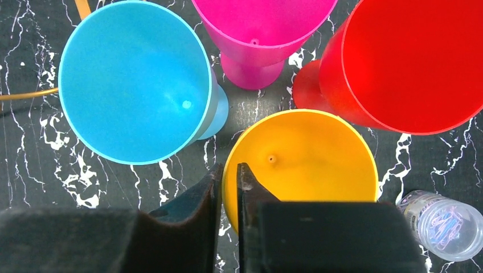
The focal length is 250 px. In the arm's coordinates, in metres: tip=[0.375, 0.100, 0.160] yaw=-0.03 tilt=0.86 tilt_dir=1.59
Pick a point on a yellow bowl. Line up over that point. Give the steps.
Yellow bowl: pixel (304, 151)
Spot straight below the gripper: (228, 168)
Gap right in the image ≈ 0.054 m
Gap up in the image ≈ 0.008 m
Image right, in the arm's axes = (cos(yaw), sin(yaw)) = (cos(-0.03), sin(-0.03)) = (1.000, -0.030)
Image up, in the arm's axes = (-sin(yaw), cos(yaw)) = (0.030, 1.000)
Move = gap right × image right + gap up × image up = 0.054 × (1.000, -0.030) + 0.008 × (0.030, 1.000) = (0.054, 0.006) m
Goal = tip + move = (0.375, 0.100) + (0.054, 0.006) = (0.429, 0.106) m
Length of the move = √(0.054² + 0.006²) = 0.054 m
Lined up to begin with (within 0.02 m)? 0.054 ≥ 0.02, so no
